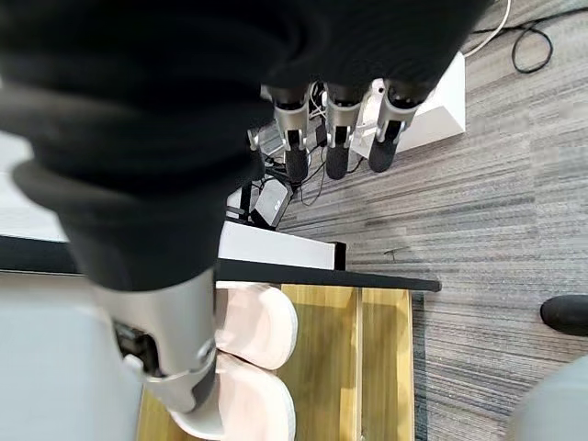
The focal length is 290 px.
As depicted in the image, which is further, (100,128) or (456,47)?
(456,47)

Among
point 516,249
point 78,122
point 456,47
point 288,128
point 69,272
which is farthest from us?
point 516,249

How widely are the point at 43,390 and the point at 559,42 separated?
3.301 feet

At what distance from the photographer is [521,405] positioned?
143 mm

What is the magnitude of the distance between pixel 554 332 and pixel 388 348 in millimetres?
267

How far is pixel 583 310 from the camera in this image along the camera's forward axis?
43.5 cm

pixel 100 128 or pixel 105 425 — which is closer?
pixel 100 128

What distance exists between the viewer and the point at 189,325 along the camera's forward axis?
6.0cm

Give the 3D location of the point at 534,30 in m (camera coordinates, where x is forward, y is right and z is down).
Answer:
(0.557, 0.501, -0.403)

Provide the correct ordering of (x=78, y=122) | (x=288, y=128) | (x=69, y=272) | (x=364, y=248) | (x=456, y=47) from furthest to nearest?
(x=364, y=248) → (x=69, y=272) → (x=288, y=128) → (x=456, y=47) → (x=78, y=122)

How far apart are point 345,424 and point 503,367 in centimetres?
31.7

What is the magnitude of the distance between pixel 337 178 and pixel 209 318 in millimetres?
143

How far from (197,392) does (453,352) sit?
0.651 metres

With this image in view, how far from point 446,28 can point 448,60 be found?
0.047ft

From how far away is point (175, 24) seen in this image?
0.126 ft

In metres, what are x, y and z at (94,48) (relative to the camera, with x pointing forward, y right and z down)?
(0.036, -0.023, -0.024)

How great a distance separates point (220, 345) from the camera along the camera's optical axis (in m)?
0.366

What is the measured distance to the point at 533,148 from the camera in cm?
53.2

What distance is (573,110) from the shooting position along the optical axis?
496 mm

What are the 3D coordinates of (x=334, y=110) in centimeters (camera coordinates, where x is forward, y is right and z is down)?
(14.2, 2.7, -6.1)

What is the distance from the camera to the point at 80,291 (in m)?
0.402

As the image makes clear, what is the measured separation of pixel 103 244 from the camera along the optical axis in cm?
4.6

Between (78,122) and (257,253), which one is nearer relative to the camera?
(78,122)
